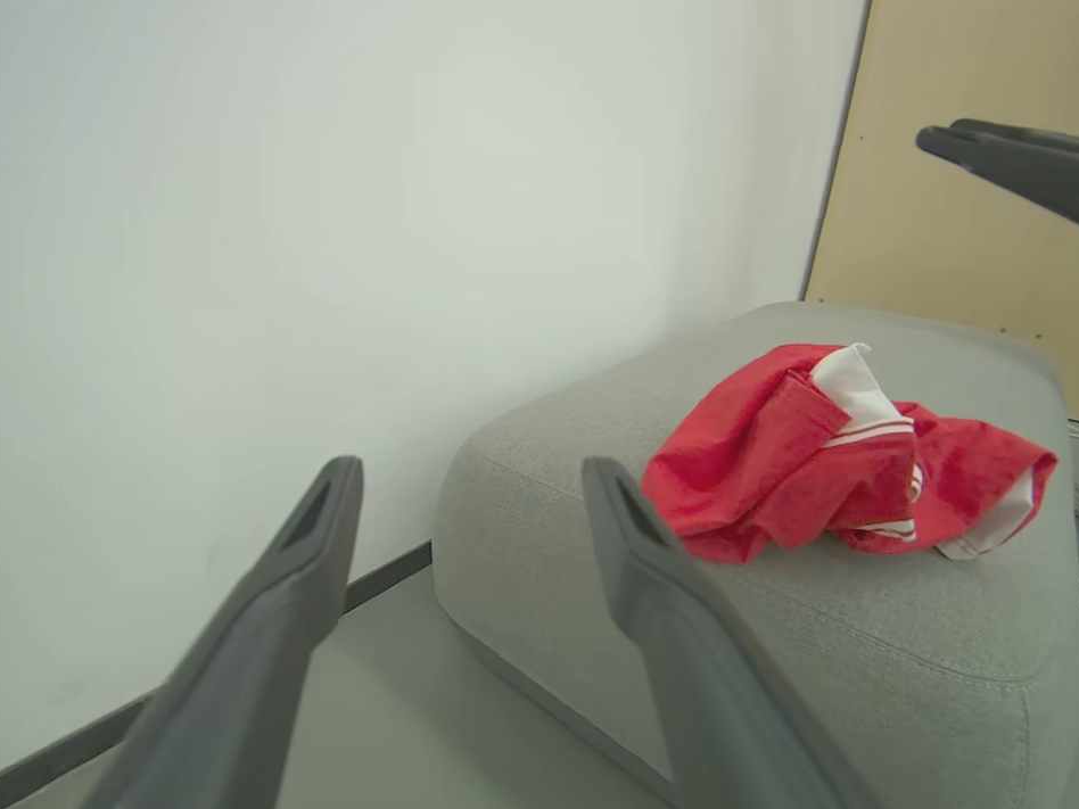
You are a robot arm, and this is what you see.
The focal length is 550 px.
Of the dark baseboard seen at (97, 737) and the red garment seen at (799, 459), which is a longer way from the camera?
the dark baseboard
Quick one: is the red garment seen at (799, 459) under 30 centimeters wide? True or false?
true
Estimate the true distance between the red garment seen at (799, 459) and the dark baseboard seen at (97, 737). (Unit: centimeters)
83 centimeters
